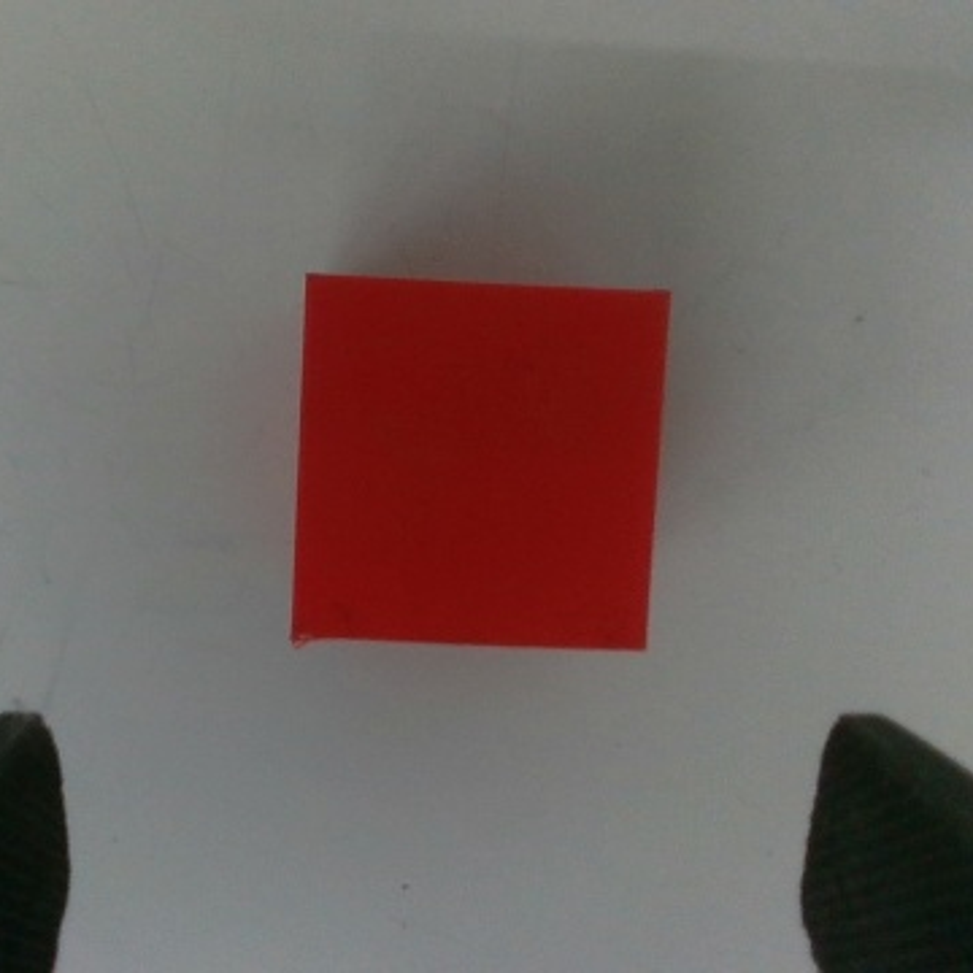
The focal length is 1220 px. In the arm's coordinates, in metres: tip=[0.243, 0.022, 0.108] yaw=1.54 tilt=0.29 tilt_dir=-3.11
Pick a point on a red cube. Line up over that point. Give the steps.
Red cube: at (482, 382)
Where the gripper would land: (419, 623)
Gap right in the image ≈ 0.008 m
Gap up in the image ≈ 0.042 m
Image right, in the arm's axes = (cos(yaw), sin(yaw)) = (cos(1.54), sin(1.54)) = (0.031, 1.000)
Image up, in the arm's axes = (-sin(yaw), cos(yaw)) = (-1.000, 0.031)
Move = gap right × image right + gap up × image up = 0.008 × (0.031, 1.000) + 0.042 × (-1.000, 0.031) = (-0.042, 0.009) m
Goal = tip + move = (0.243, 0.022) + (-0.042, 0.009) = (0.201, 0.031) m
Distance to move = √((-0.042)² + 0.009²) = 0.043 m
Lined up before the move (within 0.02 m)? 0.043 ≥ 0.02, so no
